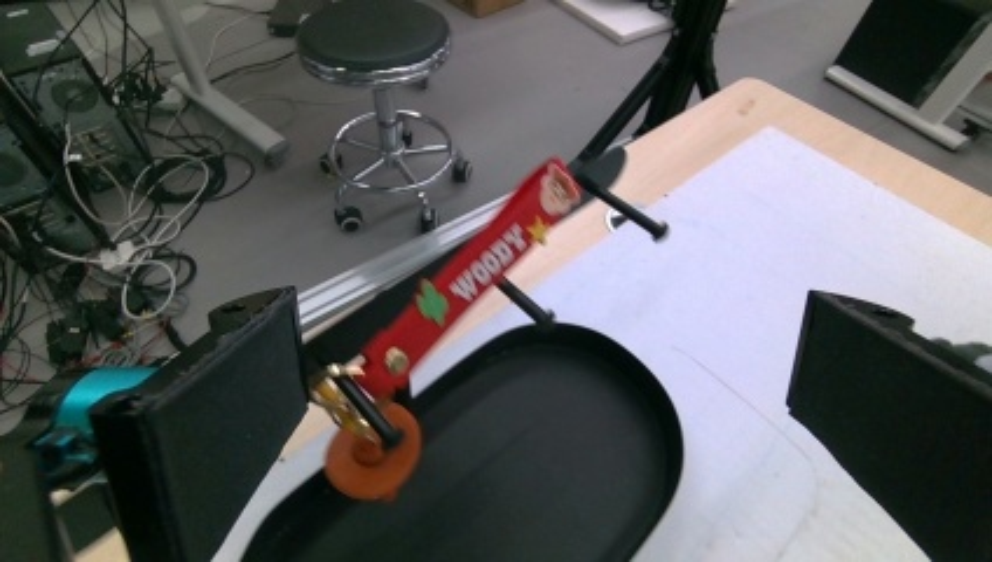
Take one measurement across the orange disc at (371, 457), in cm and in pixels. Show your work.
Actual size ≈ 4.2 cm
Edge pixels: (344, 492), (409, 409)
Apparent size = √((409 - 344)² + (492 - 409)²) = 105 px
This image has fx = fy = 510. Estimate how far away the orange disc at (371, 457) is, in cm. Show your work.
Distance = focal length × actual size / apparent size = 510 × 4.2 / 105 = 20.4 cm
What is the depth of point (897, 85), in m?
1.72
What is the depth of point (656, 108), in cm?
141.5
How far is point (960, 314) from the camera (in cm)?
42.4
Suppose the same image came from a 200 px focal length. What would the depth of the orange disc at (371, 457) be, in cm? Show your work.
Distance = focal length × actual size / apparent size = 200 × 4.2 / 105 = 8.0 cm
